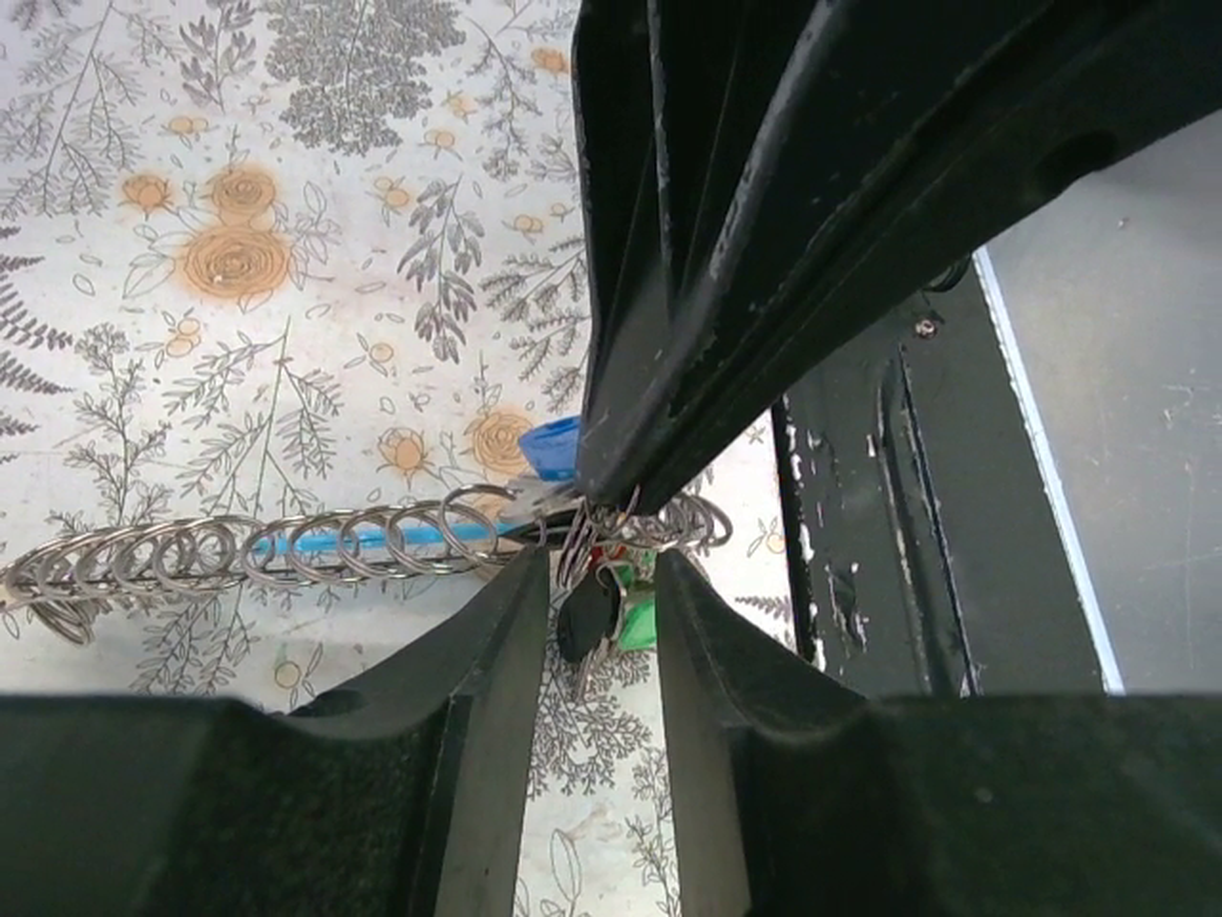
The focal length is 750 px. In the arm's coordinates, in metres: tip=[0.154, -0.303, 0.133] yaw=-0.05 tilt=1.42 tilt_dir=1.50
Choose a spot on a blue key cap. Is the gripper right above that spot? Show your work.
Blue key cap: pixel (554, 446)
Going straight down, the gripper lands at: (596, 560)
Error right in the image ≈ -0.011 m
Error up in the image ≈ 0.016 m
Image right, in the arm's axes = (cos(yaw), sin(yaw)) = (cos(-0.05), sin(-0.05)) = (0.999, -0.050)
Image up, in the arm's axes = (-sin(yaw), cos(yaw)) = (0.050, 0.999)
Move = error right · image right + error up · image up = -0.011 · (0.999, -0.050) + 0.016 · (0.050, 0.999) = (-0.010, 0.017) m
Target = tip + move = (0.154, -0.303) + (-0.010, 0.017) = (0.144, -0.286) m
Length of the move = √((-0.010)² + 0.017²) = 0.01972 m
Lined up (within 0.02 m)? 0.01972 < 0.02, so yes
